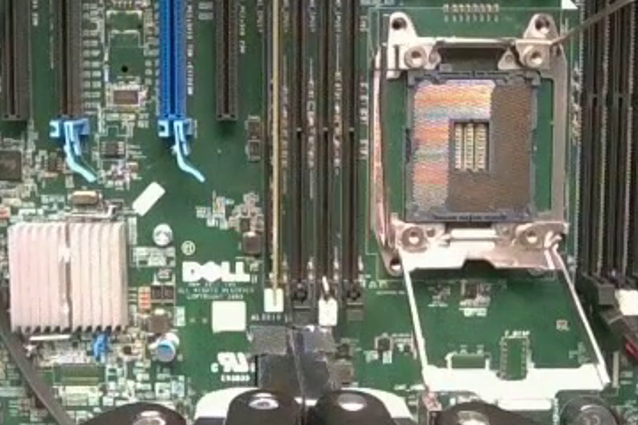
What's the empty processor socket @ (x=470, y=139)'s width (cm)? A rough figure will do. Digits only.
5
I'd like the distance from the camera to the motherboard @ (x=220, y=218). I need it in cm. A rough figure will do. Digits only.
28
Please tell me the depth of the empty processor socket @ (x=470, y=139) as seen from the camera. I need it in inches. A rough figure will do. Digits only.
11
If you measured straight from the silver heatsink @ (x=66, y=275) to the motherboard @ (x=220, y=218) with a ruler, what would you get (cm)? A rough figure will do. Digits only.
6
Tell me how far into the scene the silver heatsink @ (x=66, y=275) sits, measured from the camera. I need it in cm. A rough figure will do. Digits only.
27
